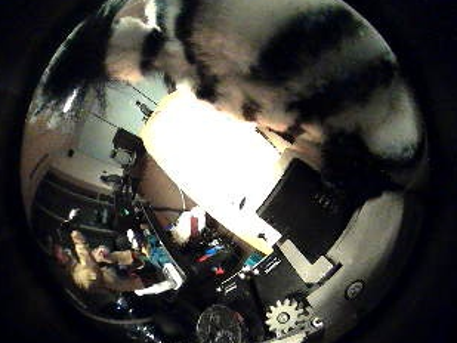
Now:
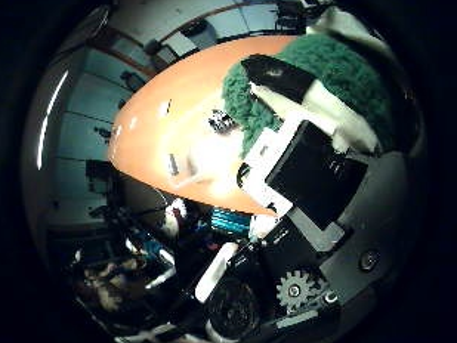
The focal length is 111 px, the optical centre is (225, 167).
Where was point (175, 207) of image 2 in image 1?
[194, 216]
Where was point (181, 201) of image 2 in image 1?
[202, 213]
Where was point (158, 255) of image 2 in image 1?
[163, 266]
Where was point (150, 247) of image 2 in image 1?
[156, 255]
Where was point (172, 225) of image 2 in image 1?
[183, 232]
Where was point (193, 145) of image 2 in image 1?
[257, 172]
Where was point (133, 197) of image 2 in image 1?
[151, 181]
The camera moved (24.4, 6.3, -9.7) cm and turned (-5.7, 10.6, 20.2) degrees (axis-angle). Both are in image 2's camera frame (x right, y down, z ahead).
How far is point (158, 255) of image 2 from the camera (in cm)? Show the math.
Same point in image 1: (163, 266)
Lens distortion: too large to triangulate
Estimated depth: about 63.8 cm
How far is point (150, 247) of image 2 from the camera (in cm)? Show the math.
Same point in image 1: (156, 255)
Lens distortion: too large to triangulate
Estimated depth: about 64.3 cm
